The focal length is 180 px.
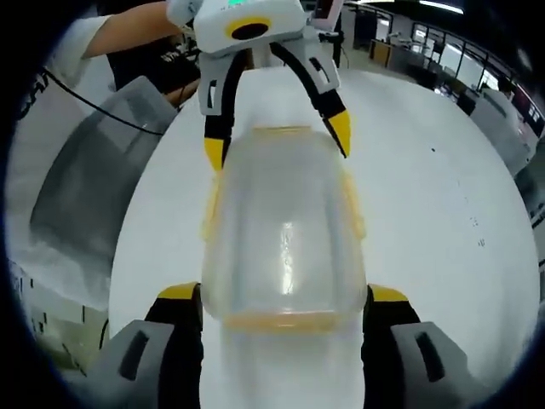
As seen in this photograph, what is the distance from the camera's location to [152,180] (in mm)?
255

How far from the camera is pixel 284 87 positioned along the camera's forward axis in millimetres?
395

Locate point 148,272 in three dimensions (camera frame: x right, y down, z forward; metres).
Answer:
(-0.165, 0.082, 0.173)

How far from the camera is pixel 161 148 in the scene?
302 millimetres

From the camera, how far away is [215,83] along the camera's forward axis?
4.96 inches

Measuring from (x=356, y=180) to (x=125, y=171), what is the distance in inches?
17.06

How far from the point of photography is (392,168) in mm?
232

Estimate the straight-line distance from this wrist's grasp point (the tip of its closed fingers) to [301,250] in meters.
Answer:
0.024

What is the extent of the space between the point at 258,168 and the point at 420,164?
0.275 meters

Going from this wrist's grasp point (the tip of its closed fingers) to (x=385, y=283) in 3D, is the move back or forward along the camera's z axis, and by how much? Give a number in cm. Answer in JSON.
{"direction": "forward", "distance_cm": 2.6}

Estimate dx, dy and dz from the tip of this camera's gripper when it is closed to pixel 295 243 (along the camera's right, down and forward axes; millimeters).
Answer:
(1, -28, 7)

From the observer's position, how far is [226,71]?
0.115 metres

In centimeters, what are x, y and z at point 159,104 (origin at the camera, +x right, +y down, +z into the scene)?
(-31.1, -26.8, 33.6)

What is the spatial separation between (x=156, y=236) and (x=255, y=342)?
18.0 cm

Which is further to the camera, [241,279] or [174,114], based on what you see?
[174,114]

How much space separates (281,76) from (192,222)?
0.507m

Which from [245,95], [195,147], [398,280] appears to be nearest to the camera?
[398,280]

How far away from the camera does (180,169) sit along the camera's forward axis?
26.0 centimetres

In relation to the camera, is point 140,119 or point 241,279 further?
point 140,119

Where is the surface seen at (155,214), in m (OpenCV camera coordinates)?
(-0.179, 0.010, 0.217)

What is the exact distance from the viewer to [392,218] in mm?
191

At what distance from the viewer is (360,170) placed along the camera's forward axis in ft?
0.760

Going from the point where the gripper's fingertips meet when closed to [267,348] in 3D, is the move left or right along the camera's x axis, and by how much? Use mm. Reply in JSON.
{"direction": "left", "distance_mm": 21}

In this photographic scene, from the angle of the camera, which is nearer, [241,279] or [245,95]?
[241,279]

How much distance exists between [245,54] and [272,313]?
20.2cm

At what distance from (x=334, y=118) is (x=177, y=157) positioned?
0.269m

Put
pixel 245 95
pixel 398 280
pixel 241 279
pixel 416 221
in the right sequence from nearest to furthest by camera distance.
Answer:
1. pixel 241 279
2. pixel 398 280
3. pixel 416 221
4. pixel 245 95
